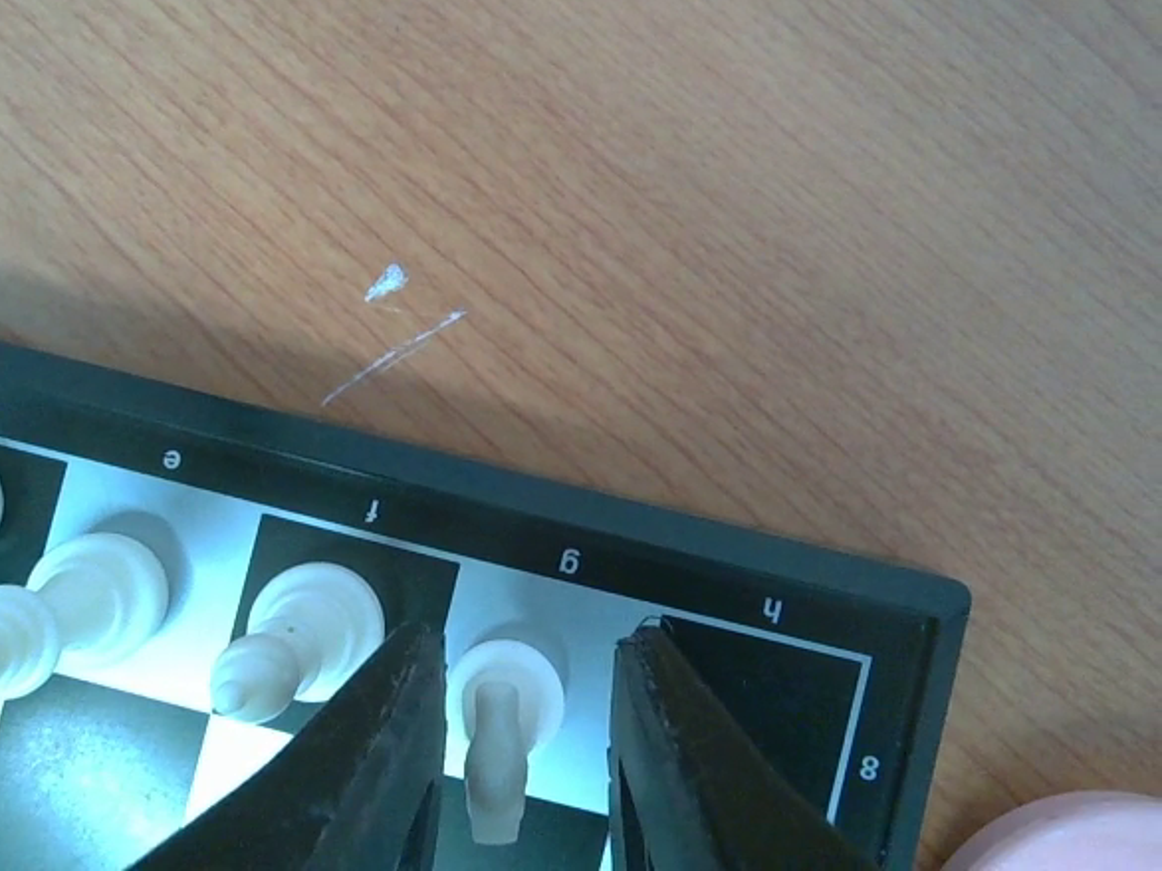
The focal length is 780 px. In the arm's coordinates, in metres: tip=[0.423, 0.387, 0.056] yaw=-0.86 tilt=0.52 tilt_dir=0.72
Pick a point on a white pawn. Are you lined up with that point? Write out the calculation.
White pawn: at (94, 602)
Spot straight below the gripper: (538, 628)
Offset right in the picture ≈ -0.061 m
Offset up in the picture ≈ 0.005 m
Picture right, in the arm's axes = (cos(yaw), sin(yaw)) = (cos(-0.86), sin(-0.86)) = (0.652, -0.758)
Picture up, in the arm's axes = (-sin(yaw), cos(yaw)) = (0.758, 0.652)
Move = offset right × picture right + offset up × picture up = -0.061 × (0.652, -0.758) + 0.005 × (0.758, 0.652) = (-0.036, 0.049) m
Goal = tip + move = (0.423, 0.387) + (-0.036, 0.049) = (0.387, 0.436) m
Length of the move = √((-0.036)² + 0.049²) = 0.061 m
Lined up (within 0.02 m)? 0.061 ≥ 0.02, so no
